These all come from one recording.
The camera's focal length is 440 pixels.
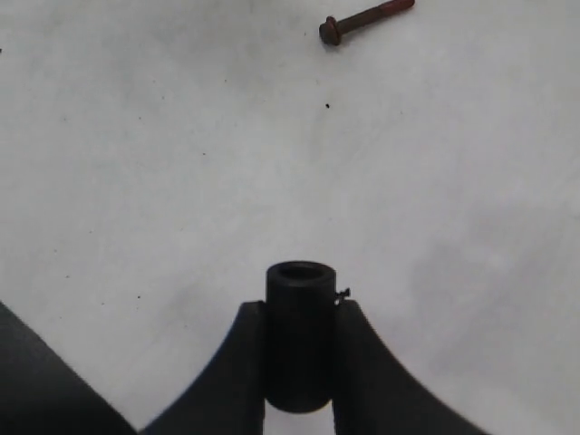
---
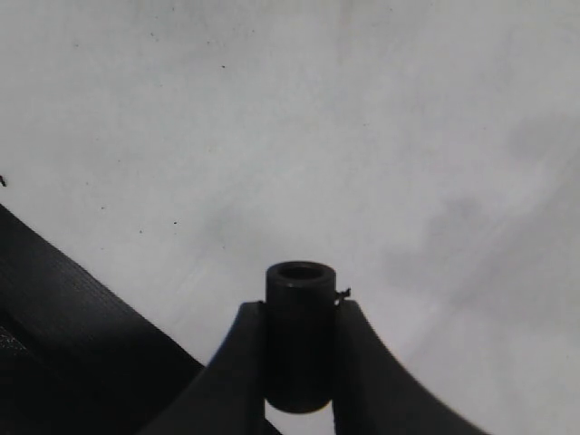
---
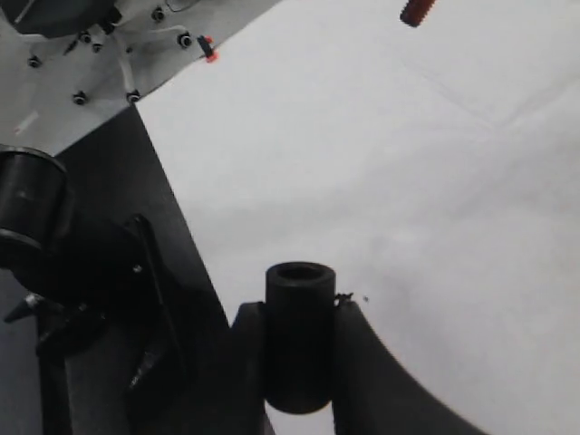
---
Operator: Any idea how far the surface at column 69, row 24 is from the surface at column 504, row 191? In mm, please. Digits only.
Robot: 1913
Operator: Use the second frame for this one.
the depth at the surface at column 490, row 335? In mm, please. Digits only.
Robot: 287
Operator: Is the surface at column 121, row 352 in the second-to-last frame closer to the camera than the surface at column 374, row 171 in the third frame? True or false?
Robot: True.
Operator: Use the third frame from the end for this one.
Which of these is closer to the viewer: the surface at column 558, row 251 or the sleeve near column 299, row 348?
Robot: sleeve near column 299, row 348
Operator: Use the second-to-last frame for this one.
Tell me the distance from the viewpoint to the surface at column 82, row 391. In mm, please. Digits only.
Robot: 303
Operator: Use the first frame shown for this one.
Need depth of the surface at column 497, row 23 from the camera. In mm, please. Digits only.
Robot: 336
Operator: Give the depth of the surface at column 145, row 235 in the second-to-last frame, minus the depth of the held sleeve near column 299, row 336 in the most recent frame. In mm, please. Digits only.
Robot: 196
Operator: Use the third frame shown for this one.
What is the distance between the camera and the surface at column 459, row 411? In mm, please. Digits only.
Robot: 312
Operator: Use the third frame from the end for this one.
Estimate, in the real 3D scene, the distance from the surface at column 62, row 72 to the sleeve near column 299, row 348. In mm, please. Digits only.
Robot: 302
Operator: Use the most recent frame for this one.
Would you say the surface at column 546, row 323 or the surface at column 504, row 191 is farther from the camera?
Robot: surface at column 504, row 191
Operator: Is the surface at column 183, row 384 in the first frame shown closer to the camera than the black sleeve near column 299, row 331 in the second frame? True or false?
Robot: False.
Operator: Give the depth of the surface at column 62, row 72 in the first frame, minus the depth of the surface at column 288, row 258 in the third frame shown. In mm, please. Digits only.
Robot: -108
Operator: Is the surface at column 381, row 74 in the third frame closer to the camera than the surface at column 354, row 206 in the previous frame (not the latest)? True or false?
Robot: False.
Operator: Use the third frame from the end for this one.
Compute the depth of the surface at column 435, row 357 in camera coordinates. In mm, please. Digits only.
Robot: 299
